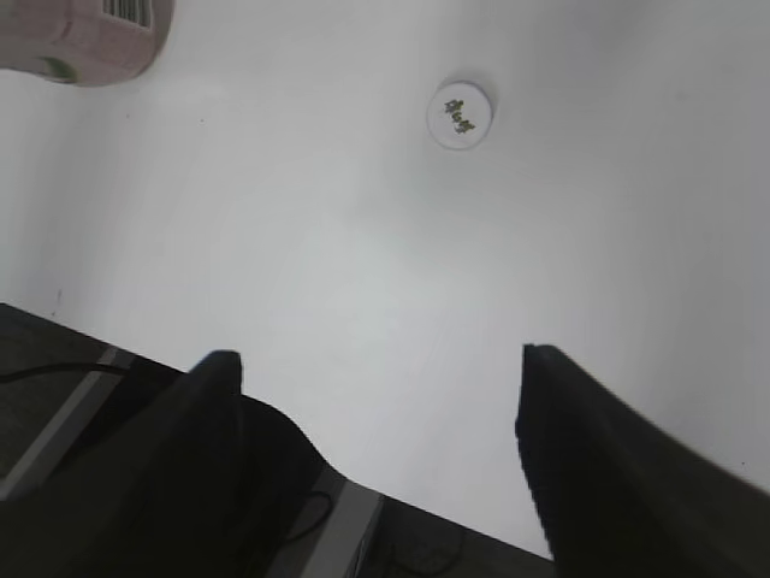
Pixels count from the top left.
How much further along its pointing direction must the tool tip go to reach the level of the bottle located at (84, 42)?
Roughly 16.0 cm.

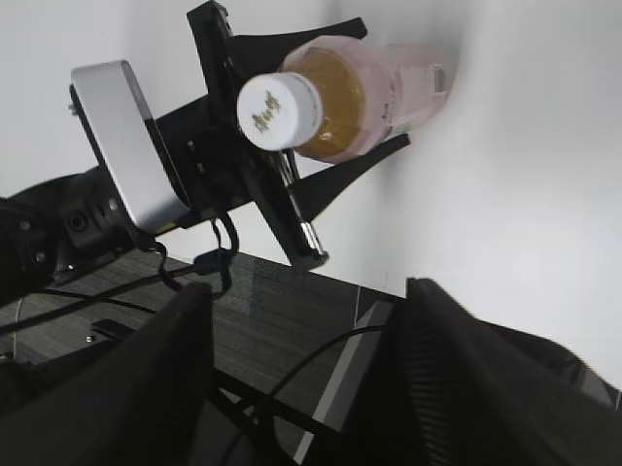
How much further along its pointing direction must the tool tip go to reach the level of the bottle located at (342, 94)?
Roughly 10.8 cm.

